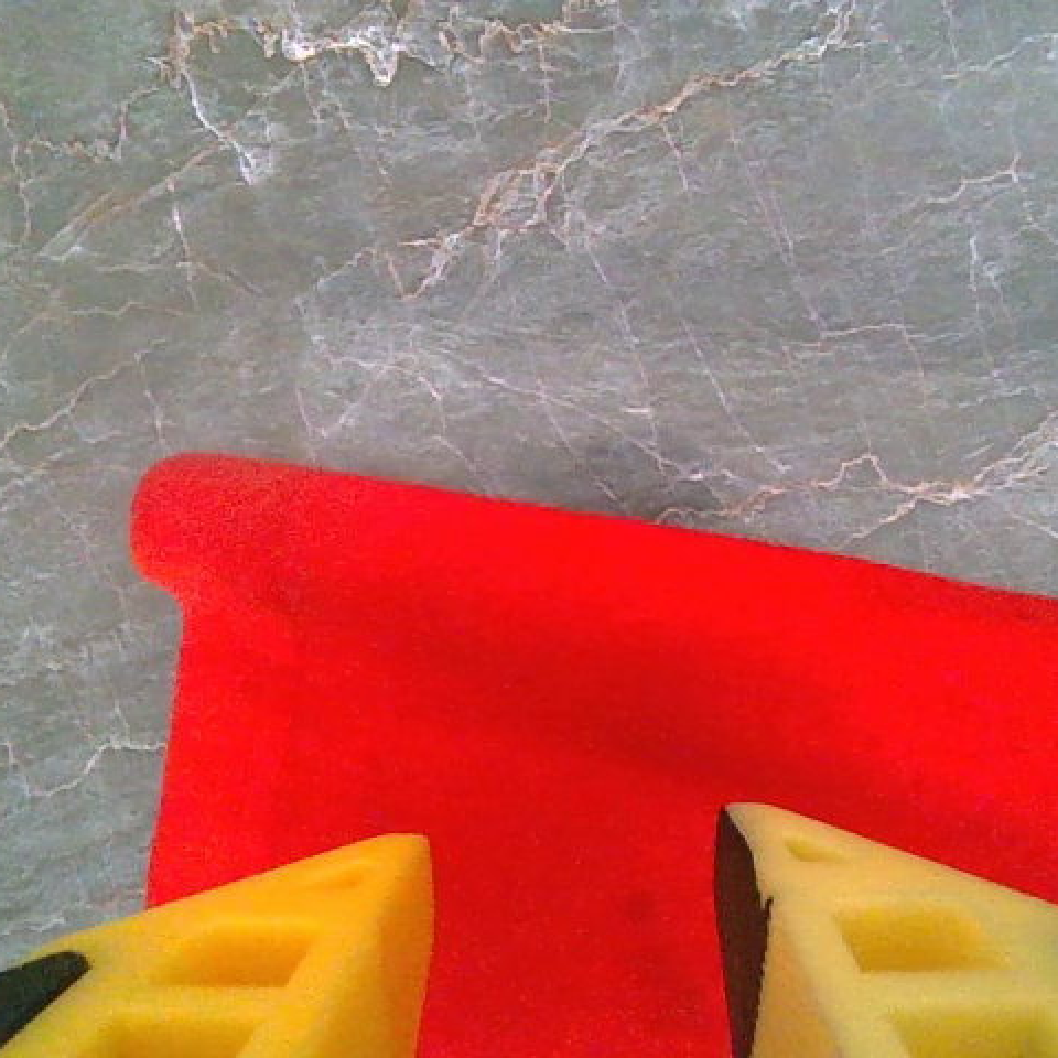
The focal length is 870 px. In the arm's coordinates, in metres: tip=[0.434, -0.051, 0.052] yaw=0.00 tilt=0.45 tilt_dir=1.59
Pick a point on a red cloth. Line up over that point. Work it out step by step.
Red cloth: pixel (538, 688)
Where the gripper would land: (577, 764)
Offset right in the picture ≈ -0.005 m
Offset up in the picture ≈ 0.011 m
Picture right, in the arm's axes = (cos(yaw), sin(yaw)) = (cos(0.00), sin(0.00)) = (1.000, 0.000)
Picture up, in the arm's axes = (-sin(yaw), cos(yaw)) = (0.000, 1.000)
Move = offset right × picture right + offset up × picture up = -0.005 × (1.000, 0.000) + 0.011 × (0.000, 1.000) = (-0.005, 0.011) m
Target = tip + move = (0.434, -0.051) + (-0.005, 0.011) = (0.429, -0.040) m
Distance to move = √((-0.005)² + 0.011²) = 0.012 m
Lined up already (within 0.02 m)? 0.012 < 0.02, so yes
